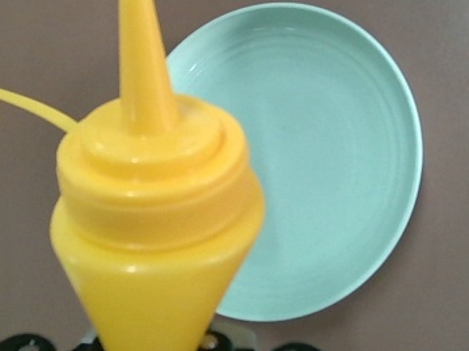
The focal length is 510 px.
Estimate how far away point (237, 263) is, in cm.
9.2
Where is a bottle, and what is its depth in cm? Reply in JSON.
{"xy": [155, 197], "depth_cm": 8.2}
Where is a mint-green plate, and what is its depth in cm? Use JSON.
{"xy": [318, 157], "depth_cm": 31.8}
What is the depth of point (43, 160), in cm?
43.8
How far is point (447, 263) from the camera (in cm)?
27.7
